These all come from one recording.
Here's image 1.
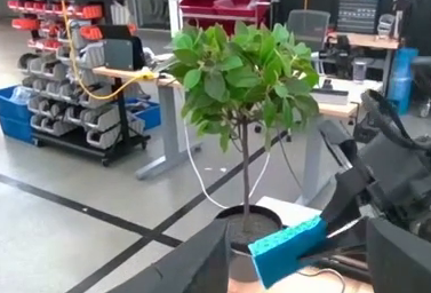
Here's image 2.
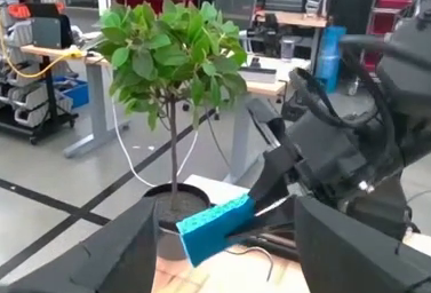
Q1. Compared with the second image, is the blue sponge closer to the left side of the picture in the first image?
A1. No

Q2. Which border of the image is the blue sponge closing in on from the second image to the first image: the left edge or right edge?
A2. Right edge

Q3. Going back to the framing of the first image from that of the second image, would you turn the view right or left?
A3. Left

